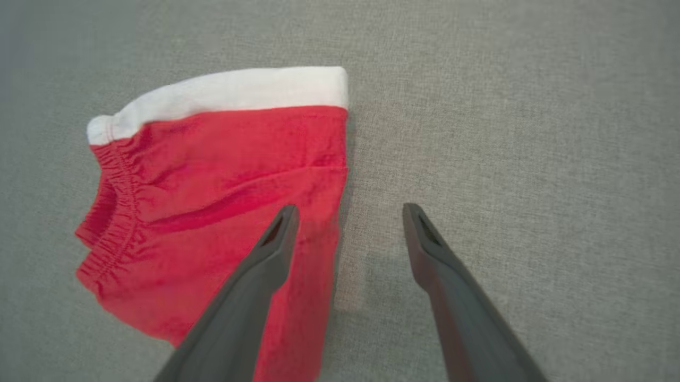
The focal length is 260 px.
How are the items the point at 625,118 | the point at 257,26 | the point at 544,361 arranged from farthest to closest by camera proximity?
the point at 257,26 > the point at 625,118 > the point at 544,361

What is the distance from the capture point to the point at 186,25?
0.231 m

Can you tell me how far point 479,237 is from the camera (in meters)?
0.148

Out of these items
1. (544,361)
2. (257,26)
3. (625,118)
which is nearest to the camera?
(544,361)

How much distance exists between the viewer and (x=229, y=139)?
0.148 meters

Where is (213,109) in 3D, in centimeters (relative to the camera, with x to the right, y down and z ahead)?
(-7.1, -4.7, 14.9)

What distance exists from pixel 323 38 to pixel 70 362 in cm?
30.8

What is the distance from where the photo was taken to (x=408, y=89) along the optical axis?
0.178 m

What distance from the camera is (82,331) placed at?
7.04 inches

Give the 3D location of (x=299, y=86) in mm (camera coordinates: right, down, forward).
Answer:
(-21, -57, 143)

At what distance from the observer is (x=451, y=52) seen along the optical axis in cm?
18.4

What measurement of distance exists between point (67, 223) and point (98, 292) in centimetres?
9.0

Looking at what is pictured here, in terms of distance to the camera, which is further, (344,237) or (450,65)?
(450,65)

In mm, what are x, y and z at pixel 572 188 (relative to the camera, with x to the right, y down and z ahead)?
(137, -1, 148)

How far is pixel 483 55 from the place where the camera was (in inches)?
7.07

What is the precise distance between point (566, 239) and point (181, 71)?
0.295 m

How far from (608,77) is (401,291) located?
7.74 inches

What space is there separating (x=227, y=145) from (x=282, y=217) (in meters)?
0.075

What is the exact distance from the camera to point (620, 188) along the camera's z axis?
14.4 centimetres

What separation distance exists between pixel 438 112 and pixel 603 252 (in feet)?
0.401

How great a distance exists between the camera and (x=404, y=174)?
0.163 m

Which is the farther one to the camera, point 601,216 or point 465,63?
point 465,63
